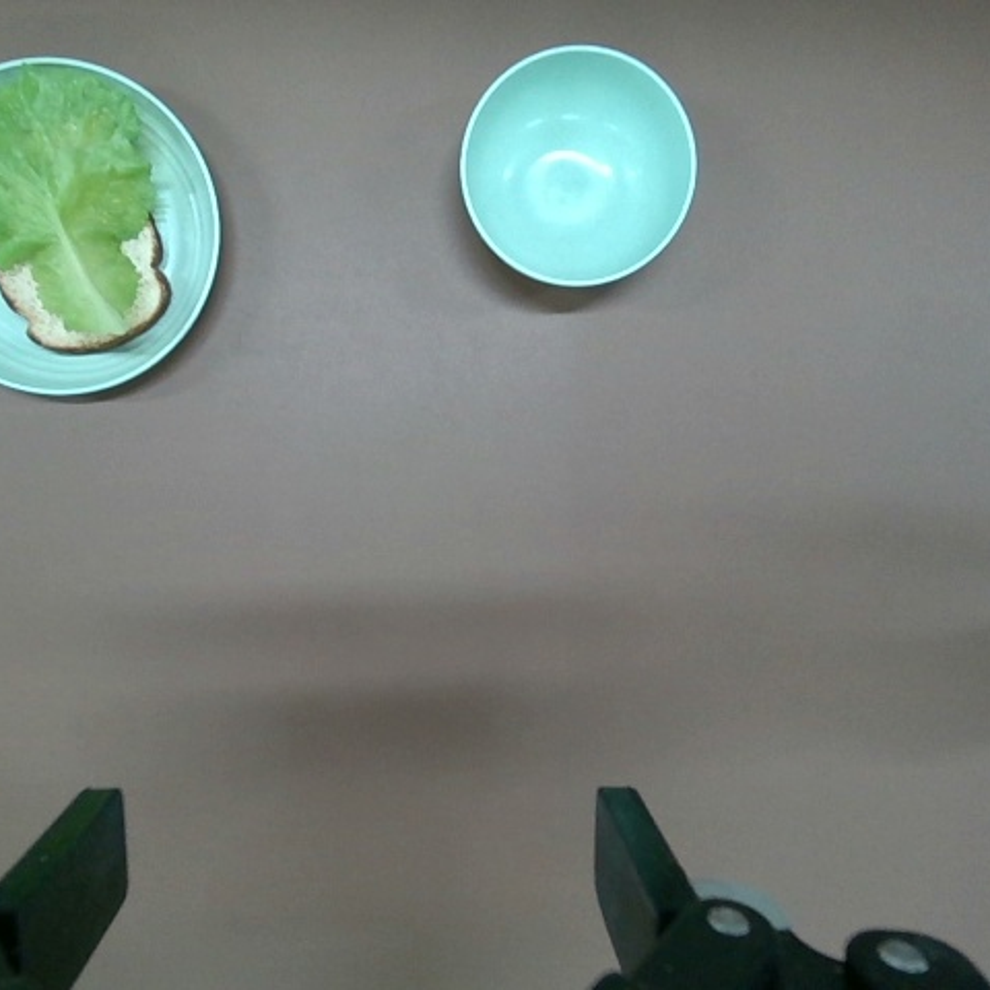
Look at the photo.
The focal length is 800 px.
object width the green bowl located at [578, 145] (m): 0.136
